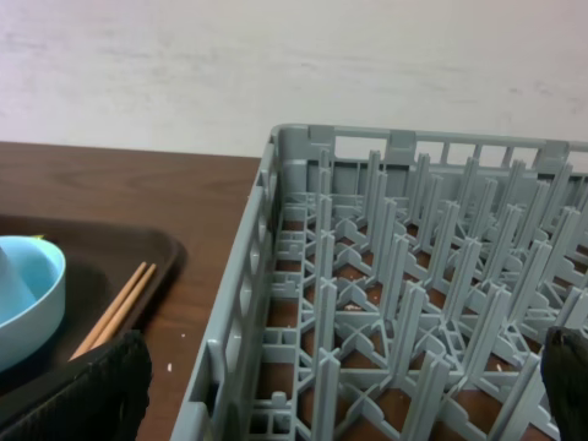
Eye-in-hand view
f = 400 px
**Question:** Before grasping the bowl near (1, 347), should you move the gripper right? Reply YES or NO.
**Answer:** NO

**Question:** Relative to my gripper, is the tray near (104, 249) on the left or the right?
**Answer:** Left

**Question:** Teleop check — nudging the hand 0.2 metres forward, would it still be short of the bowl near (1, 347)? Reply YES or NO.
**Answer:** NO

**Question:** How far is the tray near (104, 249) beyond where the jaws currently end, along the gripper axis?
**Answer:** Approximately 0.265 metres

